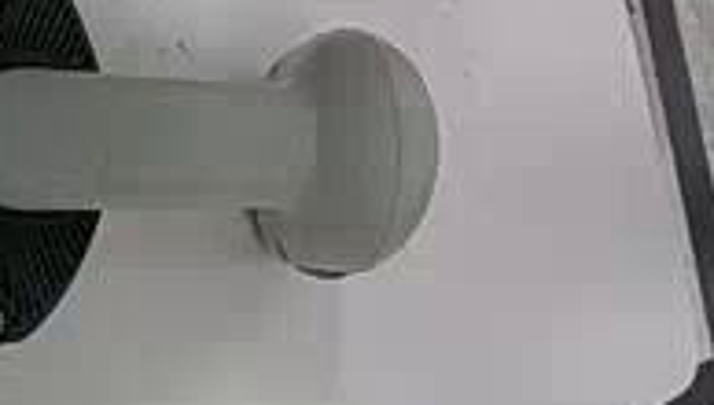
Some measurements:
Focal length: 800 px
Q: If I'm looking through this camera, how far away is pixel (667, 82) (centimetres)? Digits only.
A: 275.0
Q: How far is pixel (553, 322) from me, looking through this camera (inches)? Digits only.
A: 15.6
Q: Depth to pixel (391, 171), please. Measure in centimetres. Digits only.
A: 22.7
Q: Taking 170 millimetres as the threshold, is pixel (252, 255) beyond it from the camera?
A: Yes
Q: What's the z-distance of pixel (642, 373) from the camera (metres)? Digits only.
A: 0.458
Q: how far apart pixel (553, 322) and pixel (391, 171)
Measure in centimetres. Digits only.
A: 20.2
